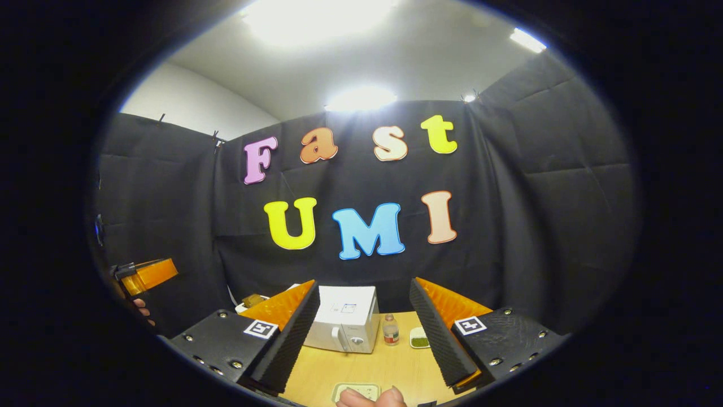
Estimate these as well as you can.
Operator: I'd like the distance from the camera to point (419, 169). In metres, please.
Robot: The camera is 0.866m from point (419, 169).
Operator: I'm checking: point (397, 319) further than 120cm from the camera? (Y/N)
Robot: N
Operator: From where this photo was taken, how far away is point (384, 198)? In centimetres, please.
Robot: Maybe 85.7cm.
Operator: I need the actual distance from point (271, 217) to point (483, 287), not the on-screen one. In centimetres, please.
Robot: Straight line: 121.4cm.
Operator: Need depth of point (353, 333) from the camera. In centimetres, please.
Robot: Its depth is about 45.2cm.
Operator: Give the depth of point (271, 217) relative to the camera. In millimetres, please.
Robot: Estimated at 893mm.
